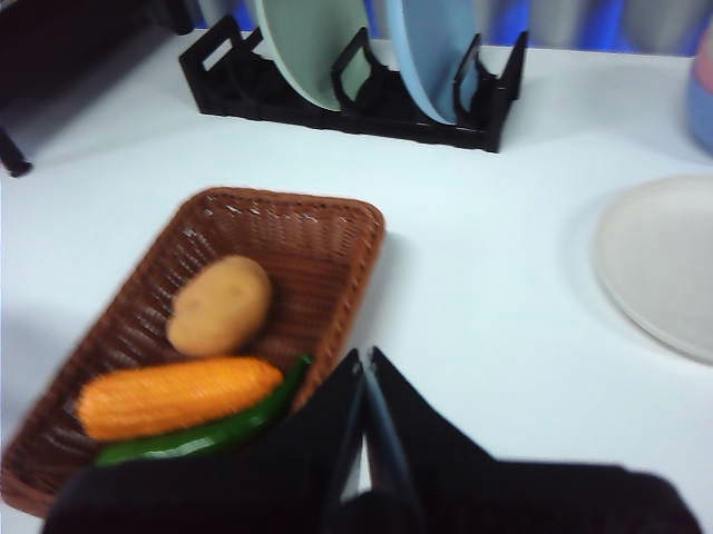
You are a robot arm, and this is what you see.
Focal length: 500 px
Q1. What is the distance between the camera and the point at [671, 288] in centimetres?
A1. 41.3 cm

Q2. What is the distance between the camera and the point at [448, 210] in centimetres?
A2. 51.2 cm

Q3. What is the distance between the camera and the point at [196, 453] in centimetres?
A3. 33.4 cm

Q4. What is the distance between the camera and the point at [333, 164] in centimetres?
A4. 58.5 cm

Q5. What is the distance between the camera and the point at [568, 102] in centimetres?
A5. 60.2 cm

